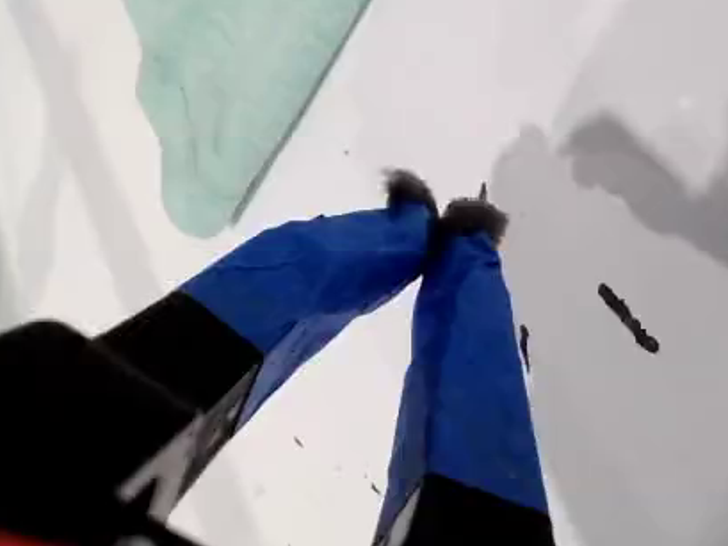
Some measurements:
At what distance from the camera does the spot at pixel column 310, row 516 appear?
28.0 cm.
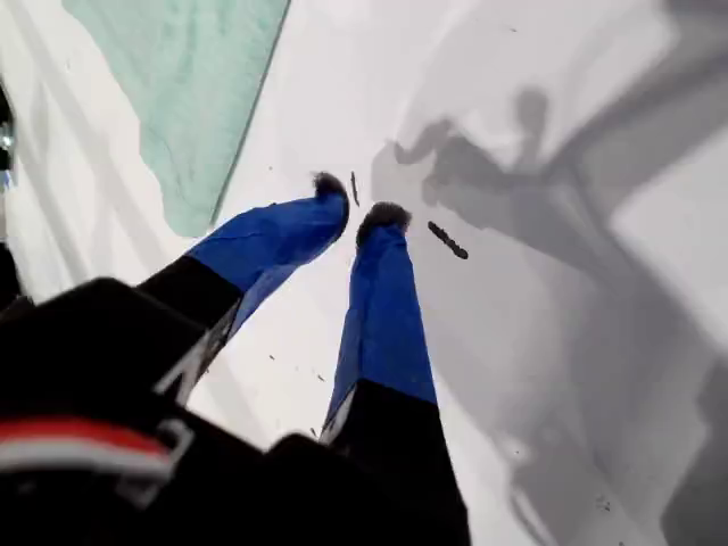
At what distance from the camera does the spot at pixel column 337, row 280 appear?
22.9 cm.
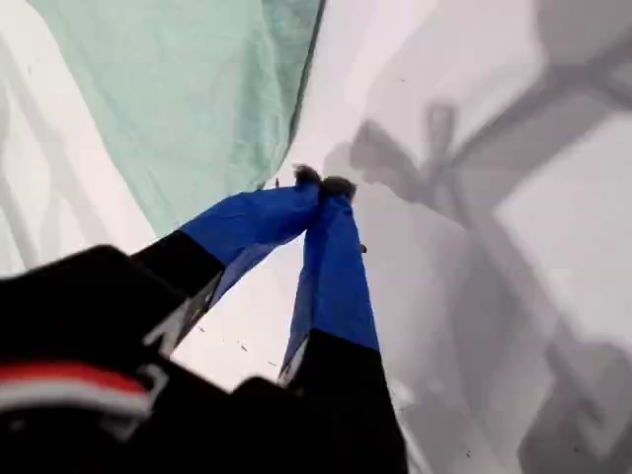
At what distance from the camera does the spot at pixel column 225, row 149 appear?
24.4 cm.
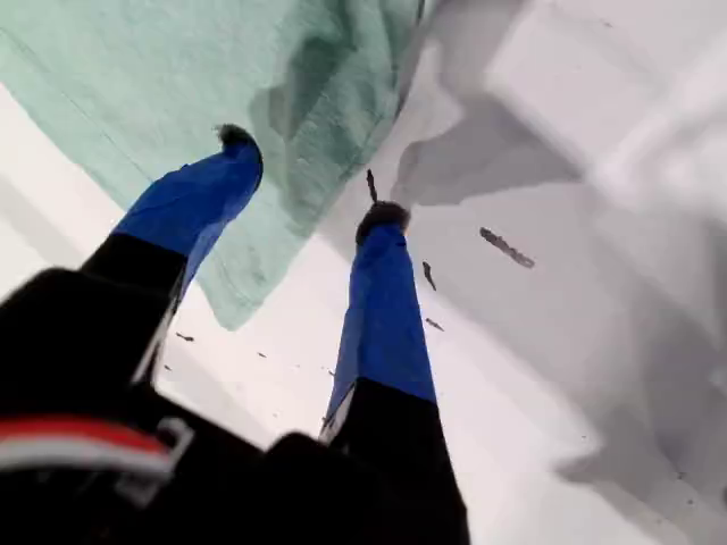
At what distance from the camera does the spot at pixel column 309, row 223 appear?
20.2 cm.
